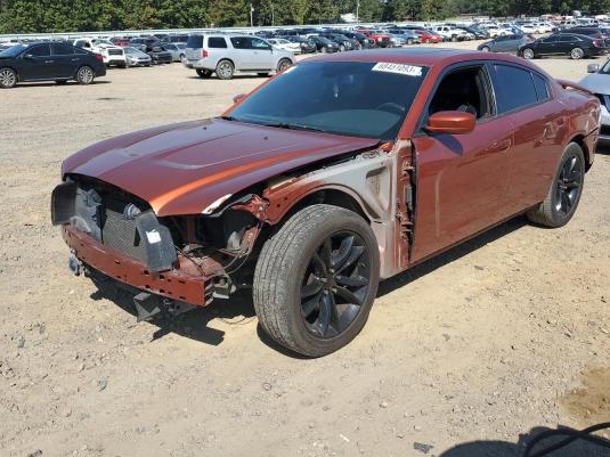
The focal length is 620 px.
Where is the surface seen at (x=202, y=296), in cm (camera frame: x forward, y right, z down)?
(320, -53, 35)

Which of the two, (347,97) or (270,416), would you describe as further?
(347,97)

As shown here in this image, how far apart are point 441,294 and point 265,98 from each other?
2012mm

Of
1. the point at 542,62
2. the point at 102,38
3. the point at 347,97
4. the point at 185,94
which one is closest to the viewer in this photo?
the point at 347,97

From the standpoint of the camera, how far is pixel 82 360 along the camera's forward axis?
364 cm

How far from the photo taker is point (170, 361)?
3631mm

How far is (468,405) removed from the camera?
3256 millimetres

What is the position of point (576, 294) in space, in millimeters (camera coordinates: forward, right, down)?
(4585, 1980, 482)

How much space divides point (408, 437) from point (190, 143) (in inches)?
87.1

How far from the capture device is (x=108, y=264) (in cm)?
361

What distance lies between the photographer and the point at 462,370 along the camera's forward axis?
358cm

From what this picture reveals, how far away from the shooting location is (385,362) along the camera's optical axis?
3642 millimetres

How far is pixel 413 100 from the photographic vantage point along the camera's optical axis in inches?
163

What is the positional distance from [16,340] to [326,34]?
5095 centimetres

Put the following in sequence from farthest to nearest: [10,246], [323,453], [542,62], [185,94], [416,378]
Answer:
[542,62] → [185,94] → [10,246] → [416,378] → [323,453]

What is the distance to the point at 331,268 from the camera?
3.59m

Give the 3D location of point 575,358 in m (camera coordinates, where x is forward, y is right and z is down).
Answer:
(3.71, 1.59, 0.77)

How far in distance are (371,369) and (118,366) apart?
4.76 feet

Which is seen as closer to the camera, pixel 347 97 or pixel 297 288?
pixel 297 288

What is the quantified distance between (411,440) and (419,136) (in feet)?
6.33

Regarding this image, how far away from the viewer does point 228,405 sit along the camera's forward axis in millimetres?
3243

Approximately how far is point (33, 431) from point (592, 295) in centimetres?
377

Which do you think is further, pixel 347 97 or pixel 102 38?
pixel 102 38
